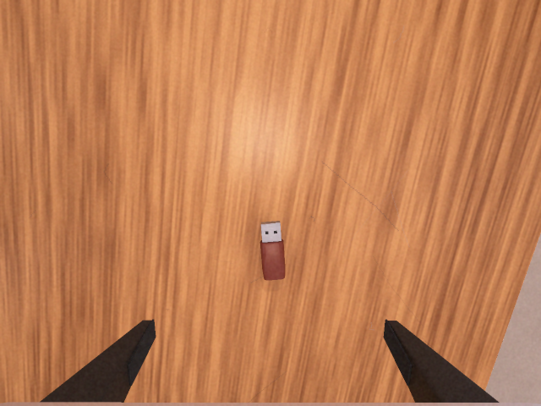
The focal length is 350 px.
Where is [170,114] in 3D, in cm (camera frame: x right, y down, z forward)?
(-5.7, -5.1, 20.1)

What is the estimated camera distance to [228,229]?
22.0 centimetres

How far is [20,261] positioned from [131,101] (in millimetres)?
125

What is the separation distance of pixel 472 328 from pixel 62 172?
0.939ft

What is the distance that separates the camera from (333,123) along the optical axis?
20.5 centimetres

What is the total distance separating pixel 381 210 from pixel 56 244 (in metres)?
0.204

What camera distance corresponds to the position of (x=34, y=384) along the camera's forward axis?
0.244 metres

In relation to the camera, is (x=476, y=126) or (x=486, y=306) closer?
(x=476, y=126)

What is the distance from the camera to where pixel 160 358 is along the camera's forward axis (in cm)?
24.2

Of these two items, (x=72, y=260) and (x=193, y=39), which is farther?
(x=72, y=260)

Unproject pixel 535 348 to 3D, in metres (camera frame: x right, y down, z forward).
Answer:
(0.461, 0.252, 0.612)

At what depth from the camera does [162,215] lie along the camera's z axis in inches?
8.51

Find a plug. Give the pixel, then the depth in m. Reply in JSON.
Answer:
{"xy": [272, 251], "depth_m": 0.216}

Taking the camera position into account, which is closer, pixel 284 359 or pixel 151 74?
pixel 151 74

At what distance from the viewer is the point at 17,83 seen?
0.195 m

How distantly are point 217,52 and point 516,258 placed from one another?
8.99 inches

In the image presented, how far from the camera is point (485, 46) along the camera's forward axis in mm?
197

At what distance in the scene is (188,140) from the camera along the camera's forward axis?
8.08 inches
